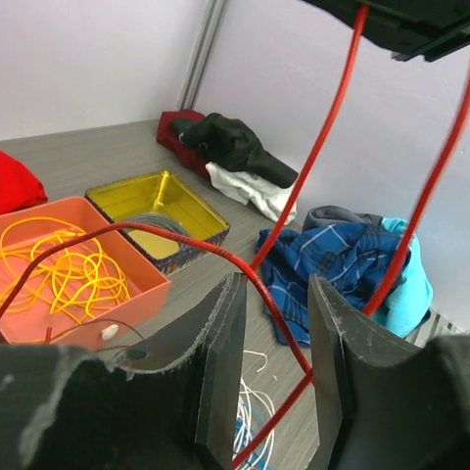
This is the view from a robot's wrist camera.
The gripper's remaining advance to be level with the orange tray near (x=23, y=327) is 12.0 centimetres.
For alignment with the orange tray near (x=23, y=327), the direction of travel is left.
